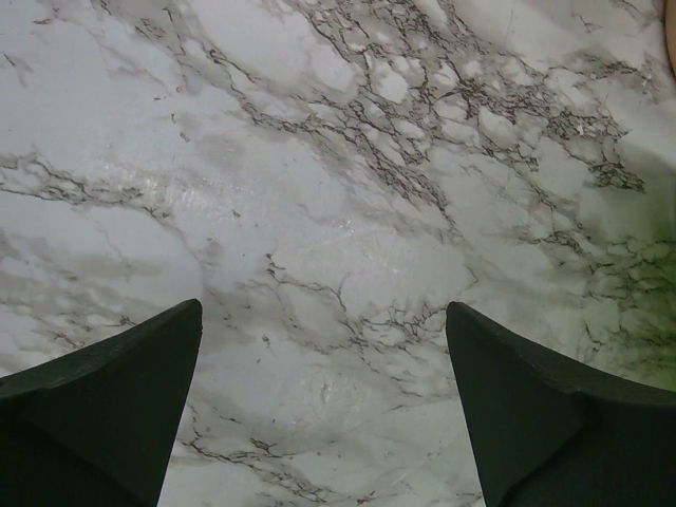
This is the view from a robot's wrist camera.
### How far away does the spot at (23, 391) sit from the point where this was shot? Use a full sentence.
The estimated depth of the spot at (23, 391) from the camera is 7.0 centimetres.

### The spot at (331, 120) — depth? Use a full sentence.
In this image, the depth of the spot at (331, 120) is roughly 27.5 centimetres.

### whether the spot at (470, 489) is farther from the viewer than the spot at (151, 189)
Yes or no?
Yes.

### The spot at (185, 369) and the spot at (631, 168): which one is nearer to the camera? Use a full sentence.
In this photo, of the spot at (185, 369) and the spot at (631, 168), the one closer to the camera is the spot at (185, 369).

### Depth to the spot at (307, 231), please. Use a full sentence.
From the lens, the spot at (307, 231) is about 27.3 centimetres away.

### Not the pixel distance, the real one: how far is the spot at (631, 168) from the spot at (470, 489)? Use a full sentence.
The Euclidean distance from the spot at (631, 168) to the spot at (470, 489) measures 30.6 centimetres.

